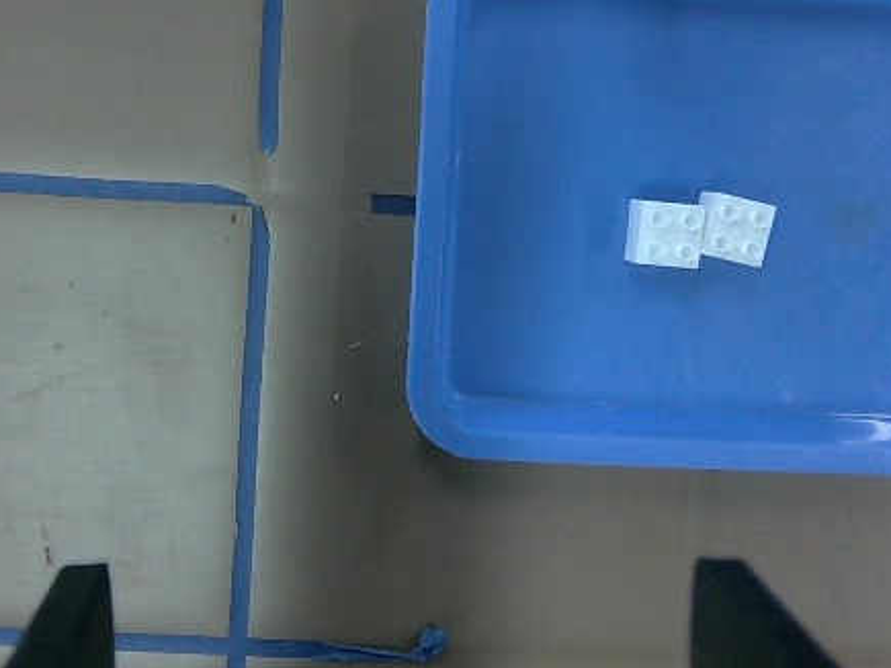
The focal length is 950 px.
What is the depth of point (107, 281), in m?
0.495
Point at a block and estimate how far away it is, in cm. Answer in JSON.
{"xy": [666, 232], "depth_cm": 47.8}
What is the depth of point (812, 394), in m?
0.506
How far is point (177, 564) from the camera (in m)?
0.506
